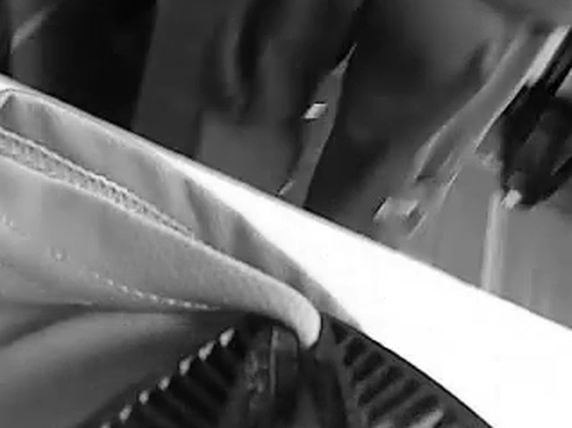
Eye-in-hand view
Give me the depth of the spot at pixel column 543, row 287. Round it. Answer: ~69 inches
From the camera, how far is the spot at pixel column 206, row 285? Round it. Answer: ~6 inches
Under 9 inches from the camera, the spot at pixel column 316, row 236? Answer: no
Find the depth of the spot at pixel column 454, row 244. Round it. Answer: ~69 inches
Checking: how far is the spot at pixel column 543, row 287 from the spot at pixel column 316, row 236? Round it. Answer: ~52 inches
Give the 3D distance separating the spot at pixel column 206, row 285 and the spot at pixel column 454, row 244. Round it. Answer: ~66 inches
